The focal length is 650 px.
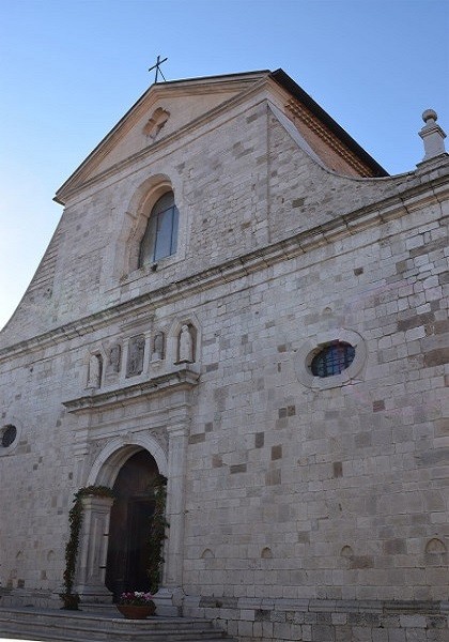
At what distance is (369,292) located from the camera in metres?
9.86

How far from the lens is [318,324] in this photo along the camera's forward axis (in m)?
10.3

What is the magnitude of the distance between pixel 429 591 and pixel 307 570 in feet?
5.86

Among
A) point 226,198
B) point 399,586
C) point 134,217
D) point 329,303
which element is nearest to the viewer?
point 399,586

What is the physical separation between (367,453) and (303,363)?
1.85 m

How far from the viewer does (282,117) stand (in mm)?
13219

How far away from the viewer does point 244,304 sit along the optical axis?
37.9 feet

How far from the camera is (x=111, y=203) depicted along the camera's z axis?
52.9ft

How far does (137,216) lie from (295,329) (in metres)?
6.51

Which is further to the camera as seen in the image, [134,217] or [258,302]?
[134,217]

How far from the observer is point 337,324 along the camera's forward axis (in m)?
10.1

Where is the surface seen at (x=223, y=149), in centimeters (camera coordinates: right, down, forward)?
(-1, -365, 1383)

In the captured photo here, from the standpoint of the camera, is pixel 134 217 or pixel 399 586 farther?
pixel 134 217

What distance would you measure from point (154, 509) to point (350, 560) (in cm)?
448

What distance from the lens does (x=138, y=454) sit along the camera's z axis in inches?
514

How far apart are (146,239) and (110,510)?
6.28 metres

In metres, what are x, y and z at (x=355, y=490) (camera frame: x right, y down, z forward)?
(1.79, 2.32, 8.88)

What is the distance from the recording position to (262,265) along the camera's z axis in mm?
11516

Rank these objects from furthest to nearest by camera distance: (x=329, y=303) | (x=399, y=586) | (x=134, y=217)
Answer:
(x=134, y=217) > (x=329, y=303) > (x=399, y=586)

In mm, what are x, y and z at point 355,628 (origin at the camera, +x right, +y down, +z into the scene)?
(1663, 3902, 8242)

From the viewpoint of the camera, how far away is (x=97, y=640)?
347 inches

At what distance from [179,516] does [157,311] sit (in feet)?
13.7

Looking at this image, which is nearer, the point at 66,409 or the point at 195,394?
the point at 195,394
